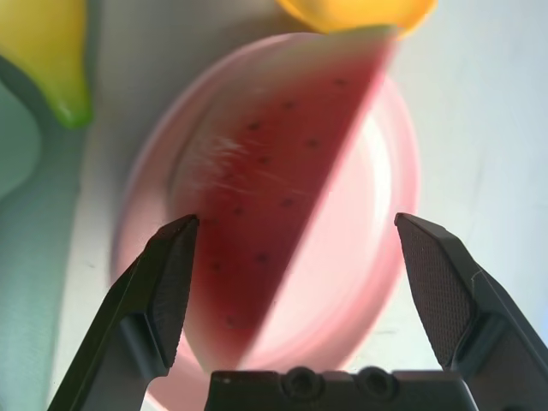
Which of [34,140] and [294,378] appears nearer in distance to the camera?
[294,378]

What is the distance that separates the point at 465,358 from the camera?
0.083 meters

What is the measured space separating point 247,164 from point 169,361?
67 mm

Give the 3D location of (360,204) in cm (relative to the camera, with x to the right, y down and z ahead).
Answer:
(5.9, -0.1, 21.7)

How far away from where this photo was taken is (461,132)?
0.987ft

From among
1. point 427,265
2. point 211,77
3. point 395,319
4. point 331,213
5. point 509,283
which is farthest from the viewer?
point 509,283

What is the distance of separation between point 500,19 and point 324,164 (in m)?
0.308

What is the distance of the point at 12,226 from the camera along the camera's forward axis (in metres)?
0.107

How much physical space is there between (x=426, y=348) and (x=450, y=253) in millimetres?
286

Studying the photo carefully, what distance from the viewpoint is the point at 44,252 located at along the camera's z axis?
115mm

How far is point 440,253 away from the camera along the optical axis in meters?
0.096

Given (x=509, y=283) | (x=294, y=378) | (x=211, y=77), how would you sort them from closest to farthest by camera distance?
(x=294, y=378)
(x=211, y=77)
(x=509, y=283)

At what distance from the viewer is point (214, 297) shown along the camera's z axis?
0.119m

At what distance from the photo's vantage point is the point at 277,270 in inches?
4.37

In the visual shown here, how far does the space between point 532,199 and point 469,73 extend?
0.231 meters

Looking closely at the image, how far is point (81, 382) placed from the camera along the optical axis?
64 mm

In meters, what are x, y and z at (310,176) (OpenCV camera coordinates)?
(0.014, -0.009, 0.112)

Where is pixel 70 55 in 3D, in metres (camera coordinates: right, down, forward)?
(-0.063, -0.047, 0.105)

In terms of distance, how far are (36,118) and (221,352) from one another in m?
0.096

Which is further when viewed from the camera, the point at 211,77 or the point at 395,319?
the point at 395,319

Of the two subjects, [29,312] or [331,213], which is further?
[331,213]

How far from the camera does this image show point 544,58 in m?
0.363

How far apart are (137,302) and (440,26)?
0.281 metres
